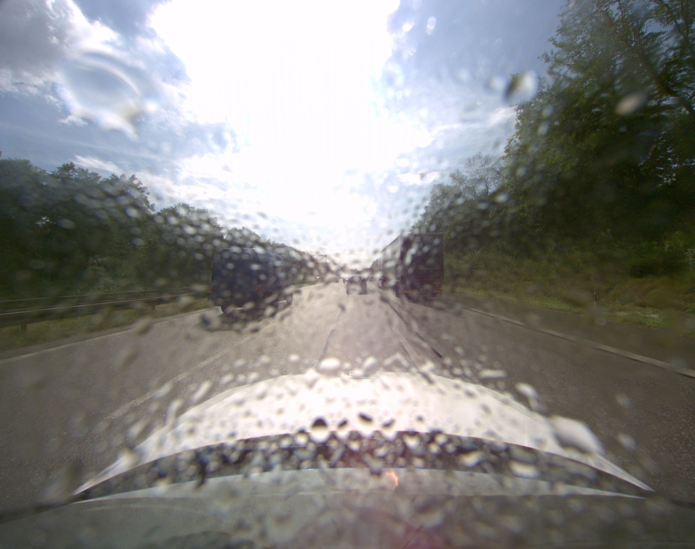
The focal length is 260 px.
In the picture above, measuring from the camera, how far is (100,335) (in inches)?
295

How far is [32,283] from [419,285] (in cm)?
3898

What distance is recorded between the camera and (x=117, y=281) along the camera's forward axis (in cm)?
3578

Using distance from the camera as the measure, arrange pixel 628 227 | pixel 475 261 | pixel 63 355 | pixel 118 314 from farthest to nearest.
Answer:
pixel 475 261
pixel 628 227
pixel 118 314
pixel 63 355

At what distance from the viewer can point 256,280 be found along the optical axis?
9.50m

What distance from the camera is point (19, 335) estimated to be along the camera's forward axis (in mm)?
6017

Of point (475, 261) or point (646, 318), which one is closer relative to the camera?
point (646, 318)

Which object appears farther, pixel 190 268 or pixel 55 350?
pixel 190 268

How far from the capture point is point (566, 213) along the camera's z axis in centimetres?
2089

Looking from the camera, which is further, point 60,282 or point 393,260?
point 60,282

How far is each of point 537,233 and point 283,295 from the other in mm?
22381

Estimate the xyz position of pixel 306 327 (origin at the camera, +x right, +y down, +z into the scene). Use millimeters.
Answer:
(-1336, 1560, 7490)

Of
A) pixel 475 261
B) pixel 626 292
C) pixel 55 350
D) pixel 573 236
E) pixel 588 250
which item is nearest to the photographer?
pixel 55 350

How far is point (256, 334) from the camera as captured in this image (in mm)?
6727

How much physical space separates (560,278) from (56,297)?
1628 inches

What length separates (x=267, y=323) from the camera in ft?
27.3

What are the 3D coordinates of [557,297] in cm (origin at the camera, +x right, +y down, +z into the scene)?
(1138, 134, 1440)

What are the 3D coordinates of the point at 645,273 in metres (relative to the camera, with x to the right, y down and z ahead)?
(12.64, 0.02, 11.20)

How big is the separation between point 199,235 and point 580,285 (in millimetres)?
68743

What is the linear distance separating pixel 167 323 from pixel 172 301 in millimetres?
3166

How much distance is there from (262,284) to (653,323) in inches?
488

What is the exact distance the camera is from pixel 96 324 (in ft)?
25.4

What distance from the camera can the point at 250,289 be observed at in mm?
9142
